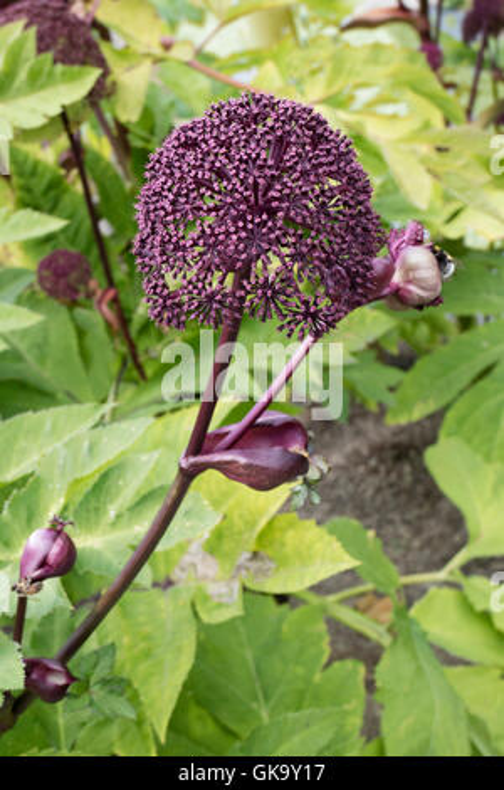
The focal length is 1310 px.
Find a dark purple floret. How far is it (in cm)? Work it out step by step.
Location: (256, 219)
Edge pixels: (138, 222), (377, 215)
Apparent size = √((377 − 138)² + (222 − 215)²) = 239 px
Physical size ≈ 12.0 cm
Depth = focal length × physical size ÷ apparent size = 1310 × 12.0 ÷ 239 = 65.8 cm
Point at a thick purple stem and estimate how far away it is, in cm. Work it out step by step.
Location: (267, 395)
Edge pixels: (217, 451), (315, 338)
Apparent size = √((315 − 217)² + (451 − 338)²) = 150 px
Physical size ≈ 8.1 cm
Depth = focal length × physical size ÷ apparent size = 1310 × 8.1 ÷ 150 = 70.7 cm
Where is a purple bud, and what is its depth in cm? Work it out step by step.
Location: (256, 452)
Edge pixels: (180, 464), (306, 446)
Apparent size = √((306 − 180)² + (464 − 446)²) = 127 px
Physical size ≈ 7.0 cm
Depth = focal length × physical size ÷ apparent size = 1310 × 7.0 ÷ 127 = 72.2 cm
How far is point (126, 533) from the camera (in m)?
0.881
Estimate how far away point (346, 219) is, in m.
0.660
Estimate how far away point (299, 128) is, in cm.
65.7
